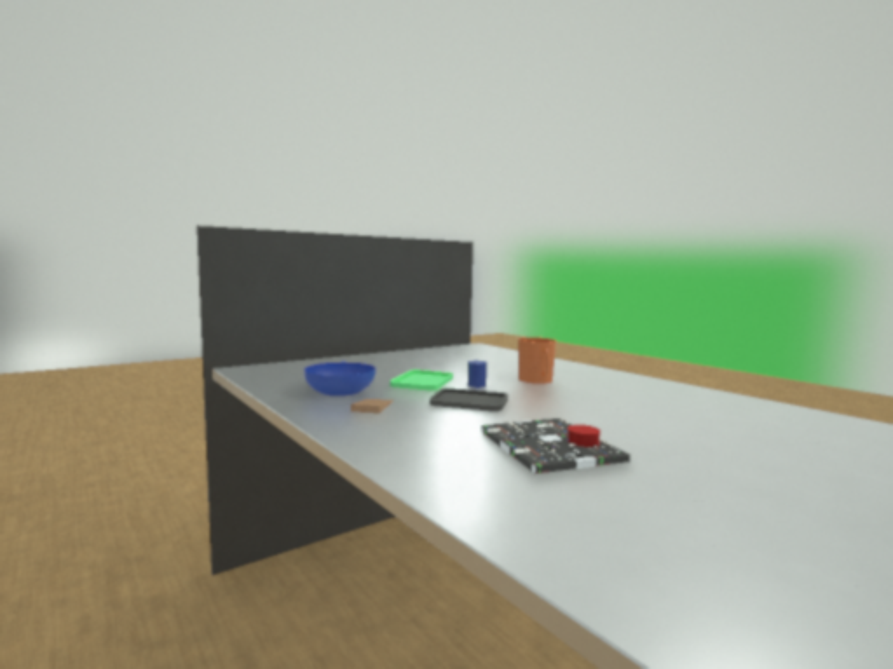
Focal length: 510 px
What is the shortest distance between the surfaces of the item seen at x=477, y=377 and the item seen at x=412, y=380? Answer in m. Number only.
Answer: 0.053
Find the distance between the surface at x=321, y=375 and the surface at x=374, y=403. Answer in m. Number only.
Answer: 0.143
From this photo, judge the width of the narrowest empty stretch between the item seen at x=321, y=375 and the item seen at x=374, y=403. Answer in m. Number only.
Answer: 0.031
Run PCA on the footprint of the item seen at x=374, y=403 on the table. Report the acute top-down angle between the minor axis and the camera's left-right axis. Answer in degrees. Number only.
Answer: 10
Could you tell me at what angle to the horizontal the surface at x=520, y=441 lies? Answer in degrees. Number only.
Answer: 1
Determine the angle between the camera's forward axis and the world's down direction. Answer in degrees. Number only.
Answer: 83
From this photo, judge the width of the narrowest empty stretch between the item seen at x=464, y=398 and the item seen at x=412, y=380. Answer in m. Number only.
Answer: 0.035
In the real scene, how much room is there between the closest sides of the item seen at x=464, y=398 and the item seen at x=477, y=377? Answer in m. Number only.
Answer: 0.071
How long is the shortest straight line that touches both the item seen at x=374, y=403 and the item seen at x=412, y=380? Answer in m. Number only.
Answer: 0.111
